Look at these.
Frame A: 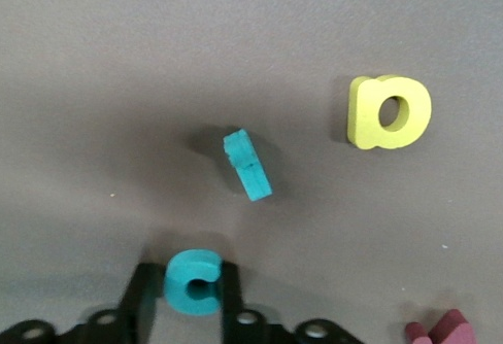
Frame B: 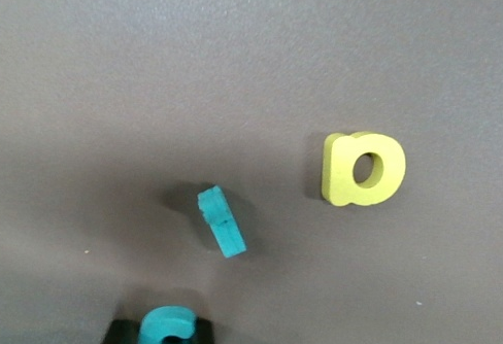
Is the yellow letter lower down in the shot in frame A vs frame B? No.
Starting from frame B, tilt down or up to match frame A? Down.
